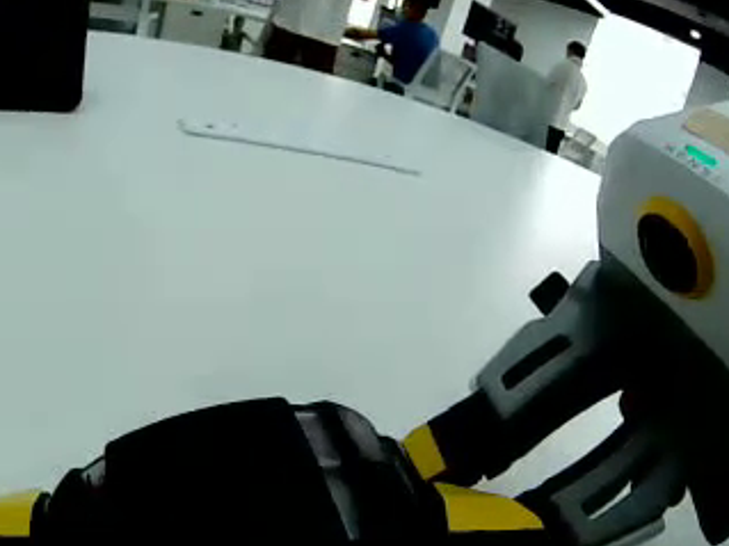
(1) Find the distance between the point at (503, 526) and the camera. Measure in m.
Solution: 0.086 metres
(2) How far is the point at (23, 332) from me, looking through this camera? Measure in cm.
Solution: 16.3 centimetres
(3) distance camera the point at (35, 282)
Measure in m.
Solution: 0.187 metres
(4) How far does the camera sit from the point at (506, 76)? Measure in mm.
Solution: 1928 millimetres
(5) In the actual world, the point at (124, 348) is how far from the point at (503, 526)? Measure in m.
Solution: 0.162 metres
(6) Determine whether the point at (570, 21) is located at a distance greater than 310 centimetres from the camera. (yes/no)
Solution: yes
